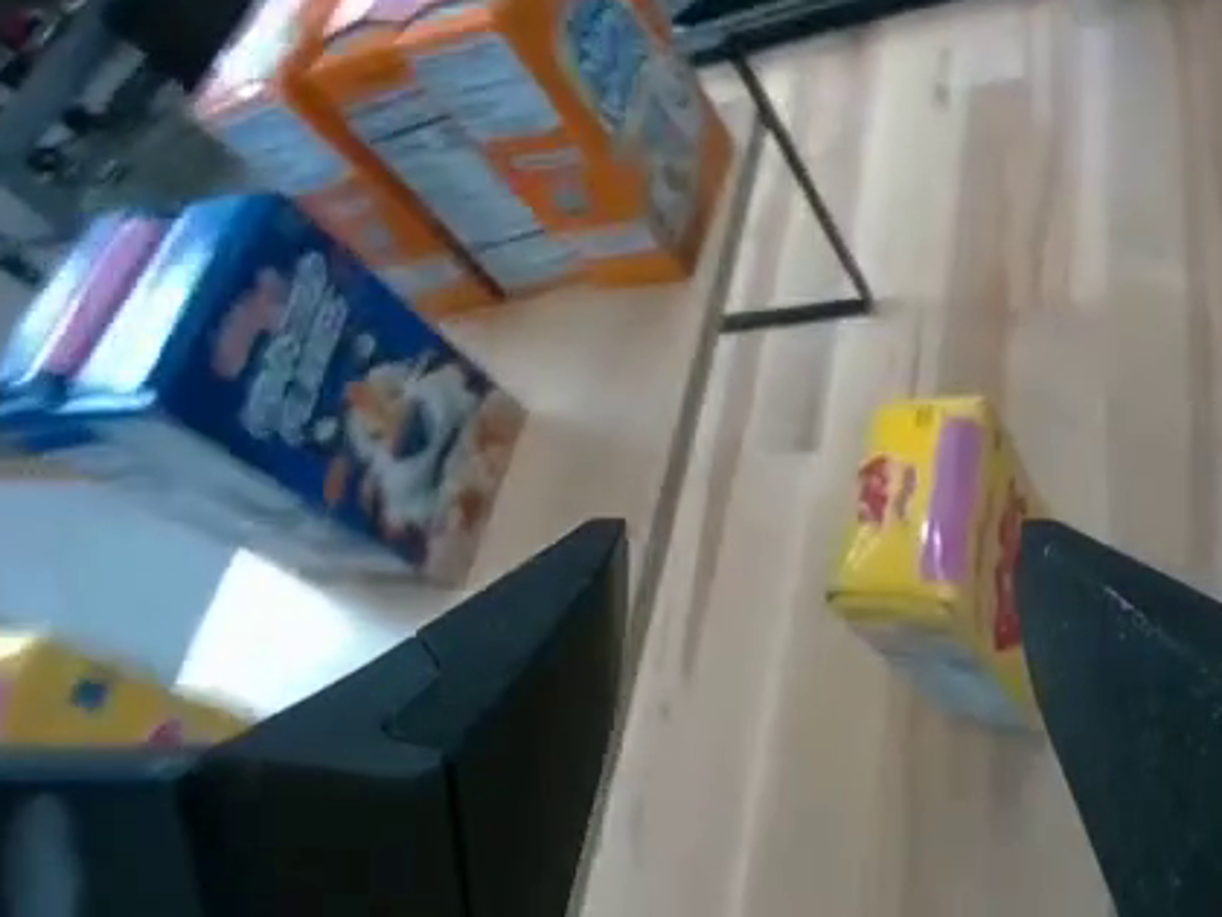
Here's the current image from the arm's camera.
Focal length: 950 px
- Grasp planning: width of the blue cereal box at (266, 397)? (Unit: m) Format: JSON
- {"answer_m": 0.124}
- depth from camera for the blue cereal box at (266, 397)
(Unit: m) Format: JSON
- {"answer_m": 0.254}
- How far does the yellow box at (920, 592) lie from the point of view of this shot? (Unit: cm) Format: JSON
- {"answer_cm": 26.9}
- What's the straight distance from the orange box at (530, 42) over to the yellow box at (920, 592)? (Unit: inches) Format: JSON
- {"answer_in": 7.6}
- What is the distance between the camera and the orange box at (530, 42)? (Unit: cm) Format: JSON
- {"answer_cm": 27.3}
